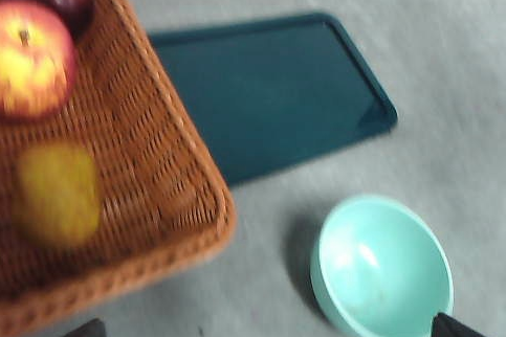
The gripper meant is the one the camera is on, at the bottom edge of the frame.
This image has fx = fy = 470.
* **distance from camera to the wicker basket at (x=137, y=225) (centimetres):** 35.5
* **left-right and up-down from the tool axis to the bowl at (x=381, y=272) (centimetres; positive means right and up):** (+9.9, -12.9)
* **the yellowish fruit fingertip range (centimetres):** 21.8
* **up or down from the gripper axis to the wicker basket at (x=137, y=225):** down
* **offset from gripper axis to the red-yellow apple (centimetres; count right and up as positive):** (-15.9, +6.0)
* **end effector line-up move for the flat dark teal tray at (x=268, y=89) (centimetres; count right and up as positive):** (-0.3, +2.3)
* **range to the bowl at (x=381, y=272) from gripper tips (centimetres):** 32.4
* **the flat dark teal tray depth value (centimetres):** 47.1
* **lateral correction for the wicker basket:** left
